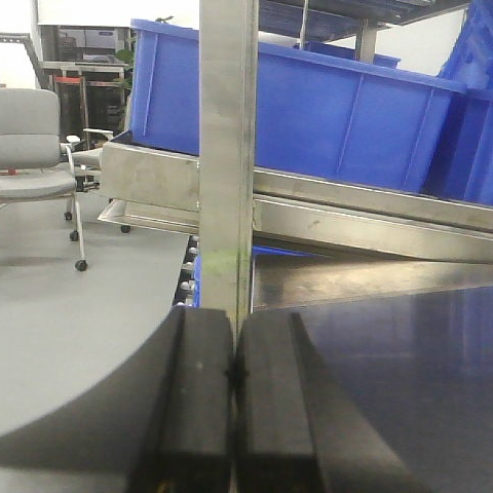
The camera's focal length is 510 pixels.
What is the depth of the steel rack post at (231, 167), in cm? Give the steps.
Real span ≈ 5.9 cm
Edges: (199, 167), (253, 167)
Apparent span = 253 - 199 = 54 px
Distance from the camera = focal length * real span / apparent span = 510 * 5.9 / 54 = 55.7 cm
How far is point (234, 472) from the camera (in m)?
0.076
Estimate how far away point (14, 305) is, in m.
2.145
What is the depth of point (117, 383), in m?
0.083
